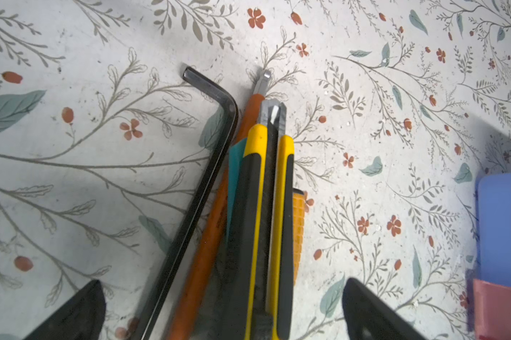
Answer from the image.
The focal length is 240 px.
Does the yellow utility knife @ (249, 332) have to shift right to be in line with the gripper, which stays put? Reply YES or NO.
NO

the move from the orange screwdriver @ (206, 253) to the yellow utility knife @ (249, 332) in camera left/right, up/down, forward/back? (in cm)
right: 2.1; down: 2.0; back: 3.5

